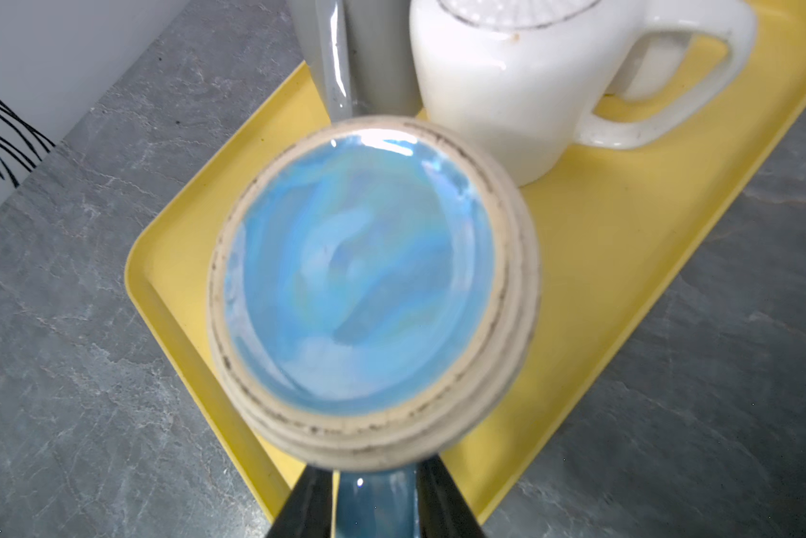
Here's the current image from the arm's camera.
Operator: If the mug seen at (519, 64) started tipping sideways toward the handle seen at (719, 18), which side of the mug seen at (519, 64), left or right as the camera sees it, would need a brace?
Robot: right
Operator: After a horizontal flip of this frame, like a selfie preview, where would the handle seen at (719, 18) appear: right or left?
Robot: left
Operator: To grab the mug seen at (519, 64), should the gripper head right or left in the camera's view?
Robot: right
